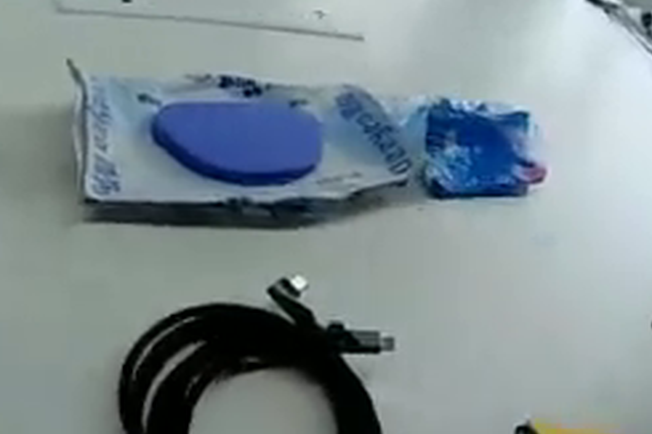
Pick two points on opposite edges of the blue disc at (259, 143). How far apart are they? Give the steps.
Physical span ≈ 10.1 cm
Opposite edges: (158, 143), (320, 143)
Span in pixels = 320 − 158 = 162 px
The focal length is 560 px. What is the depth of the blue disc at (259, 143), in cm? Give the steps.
Distance from the camera = focal length × physical span ÷ span in pixels = 560 × 10.1 ÷ 162 = 34.9 cm
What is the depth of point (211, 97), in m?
0.373
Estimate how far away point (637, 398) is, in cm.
27.3
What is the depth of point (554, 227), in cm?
38.3
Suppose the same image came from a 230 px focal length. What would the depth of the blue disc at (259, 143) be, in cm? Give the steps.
Distance from the camera = focal length × physical span ÷ span in pixels = 230 × 10.1 ÷ 162 = 14.3 cm
